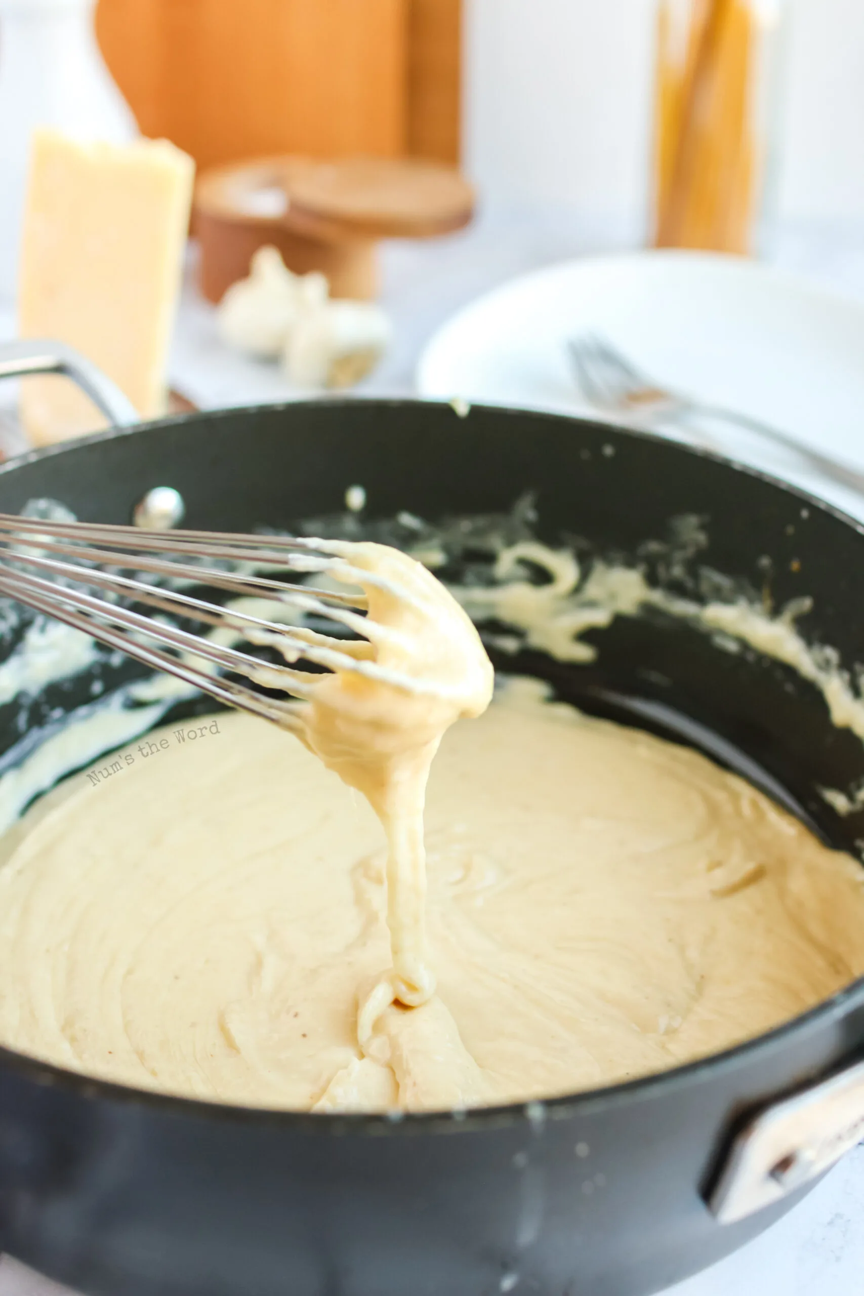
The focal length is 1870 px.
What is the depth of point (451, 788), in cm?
68.2
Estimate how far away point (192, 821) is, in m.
0.67
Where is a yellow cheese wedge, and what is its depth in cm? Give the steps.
Location: (101, 271)
Opposite edges: (80, 434), (114, 147)
Size in pixels = √((114 − 80)² + (434 − 147)²) = 289 px
True size ≈ 12.0 cm
Distance from the camera = focal length × true size ÷ size in pixels = 1870 × 12.0 ÷ 289 = 77.6 cm
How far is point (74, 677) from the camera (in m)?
0.69
